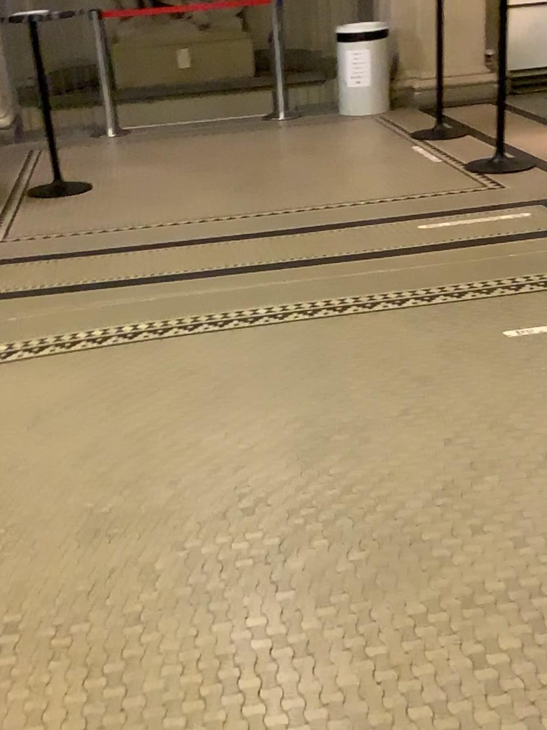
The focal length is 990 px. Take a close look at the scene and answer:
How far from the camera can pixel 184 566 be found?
7.96 feet

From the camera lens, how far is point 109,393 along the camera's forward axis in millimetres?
3457

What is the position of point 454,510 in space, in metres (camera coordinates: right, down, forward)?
(0.47, 0.38, 2.58)

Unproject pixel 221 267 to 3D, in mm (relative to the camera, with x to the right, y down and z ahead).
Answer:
(-249, -463, 4715)

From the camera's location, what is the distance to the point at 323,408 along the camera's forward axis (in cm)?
322

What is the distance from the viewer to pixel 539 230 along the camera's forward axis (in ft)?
16.1

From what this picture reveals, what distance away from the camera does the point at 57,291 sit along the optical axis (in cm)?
454

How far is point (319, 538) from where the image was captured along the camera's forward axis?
2500mm

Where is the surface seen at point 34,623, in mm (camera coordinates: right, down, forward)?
(-543, 586, 2247)

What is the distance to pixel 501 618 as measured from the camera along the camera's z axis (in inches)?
84.8

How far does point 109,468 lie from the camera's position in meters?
2.93

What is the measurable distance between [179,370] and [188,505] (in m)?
0.99

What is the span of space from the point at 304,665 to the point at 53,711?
20.3 inches

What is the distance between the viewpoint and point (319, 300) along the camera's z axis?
4.17 metres
